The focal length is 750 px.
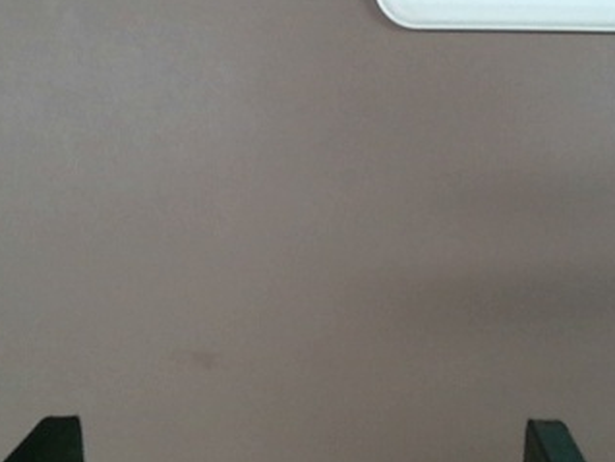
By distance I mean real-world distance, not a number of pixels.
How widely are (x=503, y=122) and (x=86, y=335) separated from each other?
1.227 ft

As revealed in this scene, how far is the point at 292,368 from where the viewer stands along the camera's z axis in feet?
2.019

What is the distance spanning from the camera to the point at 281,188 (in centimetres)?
59.6

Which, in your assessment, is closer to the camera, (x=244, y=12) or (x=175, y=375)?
(x=244, y=12)

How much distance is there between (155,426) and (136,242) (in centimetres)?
15.1

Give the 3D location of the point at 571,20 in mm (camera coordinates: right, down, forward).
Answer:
(208, -166, 569)

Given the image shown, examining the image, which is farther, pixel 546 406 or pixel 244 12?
pixel 546 406

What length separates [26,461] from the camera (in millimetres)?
138

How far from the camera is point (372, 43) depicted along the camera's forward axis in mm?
578

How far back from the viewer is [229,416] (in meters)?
0.622

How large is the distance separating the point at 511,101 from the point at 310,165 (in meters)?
0.167

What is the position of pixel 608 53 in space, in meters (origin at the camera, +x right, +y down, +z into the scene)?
(0.239, -0.141, 0.574)

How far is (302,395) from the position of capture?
24.34 inches

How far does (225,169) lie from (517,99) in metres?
0.238

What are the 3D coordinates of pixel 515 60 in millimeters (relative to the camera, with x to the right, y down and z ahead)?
(165, -135, 577)

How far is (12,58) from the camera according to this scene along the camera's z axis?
586mm

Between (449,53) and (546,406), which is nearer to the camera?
(449,53)

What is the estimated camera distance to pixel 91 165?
0.596m

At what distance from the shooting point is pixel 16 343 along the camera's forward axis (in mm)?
618

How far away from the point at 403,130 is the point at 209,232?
0.569 feet

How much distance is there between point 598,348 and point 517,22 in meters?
0.273
